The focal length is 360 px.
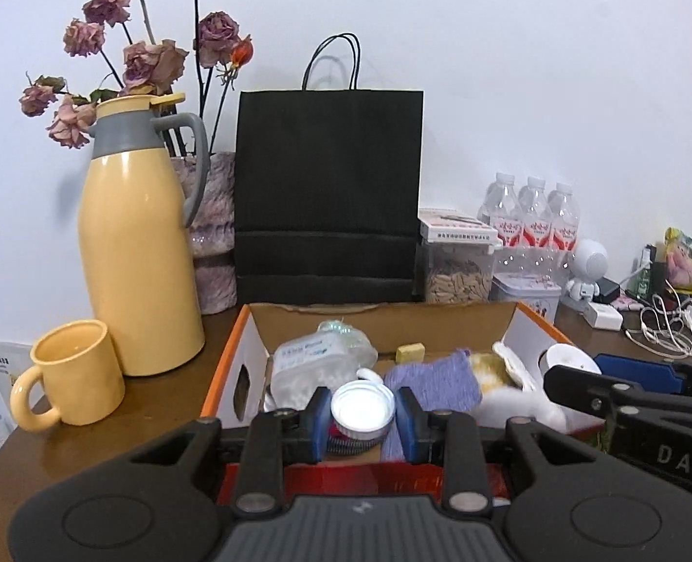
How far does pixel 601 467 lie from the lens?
2.18 inches

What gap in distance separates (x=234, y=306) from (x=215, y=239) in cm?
11.8

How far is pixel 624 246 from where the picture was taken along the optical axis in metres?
0.608

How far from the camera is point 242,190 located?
0.473 meters

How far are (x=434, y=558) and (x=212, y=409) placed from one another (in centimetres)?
21.2

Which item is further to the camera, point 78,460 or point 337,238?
point 337,238

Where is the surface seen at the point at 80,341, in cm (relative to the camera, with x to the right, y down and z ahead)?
(-29.9, 6.0, 32.1)

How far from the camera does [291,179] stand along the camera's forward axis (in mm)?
471

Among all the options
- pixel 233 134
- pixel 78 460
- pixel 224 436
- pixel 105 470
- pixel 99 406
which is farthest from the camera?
pixel 233 134

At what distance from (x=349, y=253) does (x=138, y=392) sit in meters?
0.323

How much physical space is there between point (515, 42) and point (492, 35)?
0.148 ft

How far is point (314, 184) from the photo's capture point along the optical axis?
0.472m

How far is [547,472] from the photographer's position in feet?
0.195

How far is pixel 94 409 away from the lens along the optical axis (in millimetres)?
278

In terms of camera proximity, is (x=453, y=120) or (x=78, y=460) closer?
(x=78, y=460)

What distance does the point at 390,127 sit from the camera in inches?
17.33

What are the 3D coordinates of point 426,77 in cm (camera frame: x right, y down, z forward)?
(12.7, -33.9, 51.8)

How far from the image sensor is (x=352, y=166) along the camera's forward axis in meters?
0.462

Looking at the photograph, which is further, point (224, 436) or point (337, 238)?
point (337, 238)

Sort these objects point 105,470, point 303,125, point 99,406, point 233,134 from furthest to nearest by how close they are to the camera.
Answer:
1. point 233,134
2. point 303,125
3. point 99,406
4. point 105,470

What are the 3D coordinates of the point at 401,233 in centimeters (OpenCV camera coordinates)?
(7.5, -6.5, 48.1)

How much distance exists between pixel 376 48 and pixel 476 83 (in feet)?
0.577

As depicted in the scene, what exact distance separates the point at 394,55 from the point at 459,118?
15.3 centimetres
